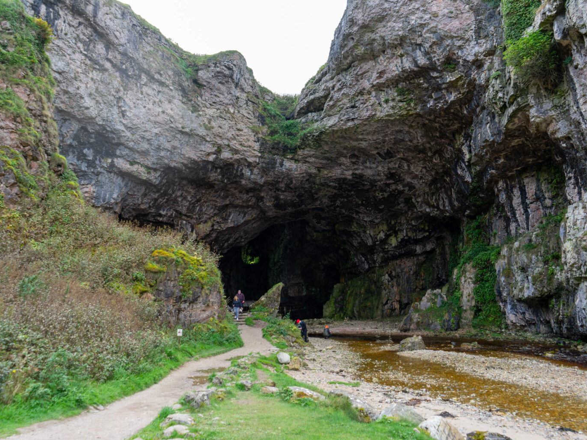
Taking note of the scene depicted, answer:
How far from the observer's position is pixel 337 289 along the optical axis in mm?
41421

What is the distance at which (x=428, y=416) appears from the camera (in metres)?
6.62

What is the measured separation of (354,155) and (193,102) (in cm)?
1312

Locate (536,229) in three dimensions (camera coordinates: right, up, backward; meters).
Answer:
(13.86, -0.53, -18.94)

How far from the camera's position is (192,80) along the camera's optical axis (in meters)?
26.0

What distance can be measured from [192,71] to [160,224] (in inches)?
502

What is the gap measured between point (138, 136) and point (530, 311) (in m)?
26.8

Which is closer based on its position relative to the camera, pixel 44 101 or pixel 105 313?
pixel 105 313

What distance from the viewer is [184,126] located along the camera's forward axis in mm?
24838

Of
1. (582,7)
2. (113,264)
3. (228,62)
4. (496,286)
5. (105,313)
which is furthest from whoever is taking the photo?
(228,62)

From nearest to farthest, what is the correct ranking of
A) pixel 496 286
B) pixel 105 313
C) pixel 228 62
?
pixel 105 313, pixel 496 286, pixel 228 62

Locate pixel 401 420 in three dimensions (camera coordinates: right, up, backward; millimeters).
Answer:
(1814, -3379, -5600)

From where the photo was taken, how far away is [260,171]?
2793 centimetres

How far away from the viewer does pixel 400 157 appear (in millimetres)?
25849

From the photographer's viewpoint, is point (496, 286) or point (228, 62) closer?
point (496, 286)

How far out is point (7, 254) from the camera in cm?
838

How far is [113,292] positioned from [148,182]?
17202 mm

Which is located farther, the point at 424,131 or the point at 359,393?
the point at 424,131

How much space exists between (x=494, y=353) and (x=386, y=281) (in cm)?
2185

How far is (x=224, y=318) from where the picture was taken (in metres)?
15.4

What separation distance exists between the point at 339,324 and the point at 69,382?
29.6m

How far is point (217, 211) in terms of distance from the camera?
3029 cm

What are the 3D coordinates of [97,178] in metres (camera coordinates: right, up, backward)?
(-13.65, 2.87, -23.31)
